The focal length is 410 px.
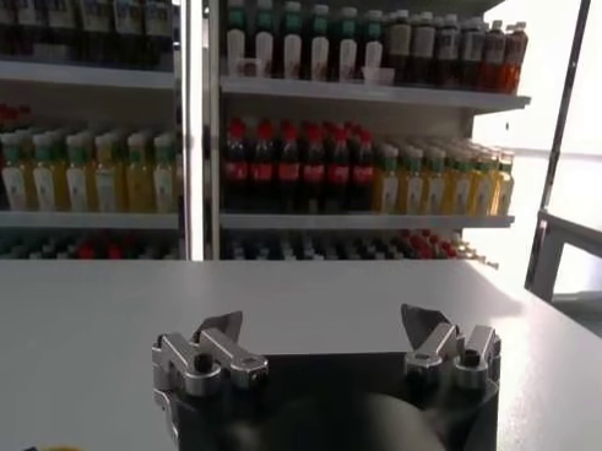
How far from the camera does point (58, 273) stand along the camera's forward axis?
535 mm

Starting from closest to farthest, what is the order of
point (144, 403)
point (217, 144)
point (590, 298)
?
1. point (144, 403)
2. point (217, 144)
3. point (590, 298)

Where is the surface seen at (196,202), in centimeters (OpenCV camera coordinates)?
(-25.2, -5.5, 99.3)

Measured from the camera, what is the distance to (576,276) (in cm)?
215.9

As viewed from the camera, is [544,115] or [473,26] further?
[544,115]

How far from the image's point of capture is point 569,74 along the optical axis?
1.044 metres

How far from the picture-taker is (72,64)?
1.017 metres

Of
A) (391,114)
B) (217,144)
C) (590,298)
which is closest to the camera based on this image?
(217,144)

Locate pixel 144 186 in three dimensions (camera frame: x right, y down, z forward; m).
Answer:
(-0.417, -0.103, 1.094)

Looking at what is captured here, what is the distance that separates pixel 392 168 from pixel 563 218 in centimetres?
45.1

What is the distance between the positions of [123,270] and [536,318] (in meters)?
0.530

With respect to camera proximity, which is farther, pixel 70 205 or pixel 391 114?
pixel 391 114

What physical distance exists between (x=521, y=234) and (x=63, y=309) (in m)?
1.926

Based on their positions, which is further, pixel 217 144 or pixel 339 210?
pixel 339 210

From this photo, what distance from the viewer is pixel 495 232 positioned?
184.7 cm

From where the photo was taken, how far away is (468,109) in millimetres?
1489

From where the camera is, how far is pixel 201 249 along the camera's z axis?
1024 mm

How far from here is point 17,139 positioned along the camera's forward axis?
1.040 metres

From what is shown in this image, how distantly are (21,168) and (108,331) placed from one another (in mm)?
848

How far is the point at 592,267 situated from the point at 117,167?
2372mm

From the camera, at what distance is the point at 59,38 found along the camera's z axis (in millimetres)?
1016

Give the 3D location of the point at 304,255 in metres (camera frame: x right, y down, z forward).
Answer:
(0.012, 0.091, 1.229)

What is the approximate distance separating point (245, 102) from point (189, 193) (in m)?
0.523
